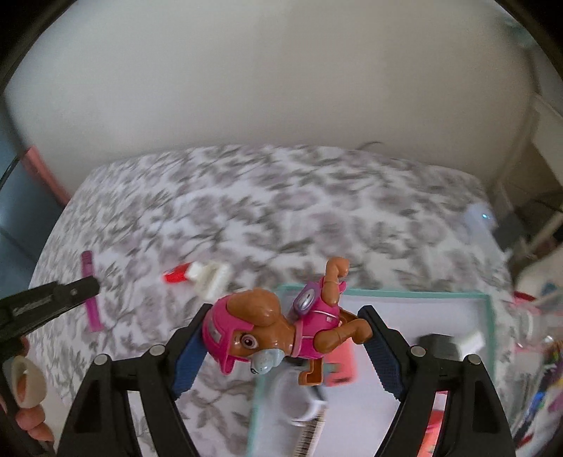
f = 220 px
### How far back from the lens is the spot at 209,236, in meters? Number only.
0.320

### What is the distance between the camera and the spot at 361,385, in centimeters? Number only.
19.4

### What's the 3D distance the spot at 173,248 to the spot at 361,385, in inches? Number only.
13.0

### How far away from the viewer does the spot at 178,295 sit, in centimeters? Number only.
27.8

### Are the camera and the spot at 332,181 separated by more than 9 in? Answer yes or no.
Yes.

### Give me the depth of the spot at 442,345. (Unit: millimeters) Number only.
166

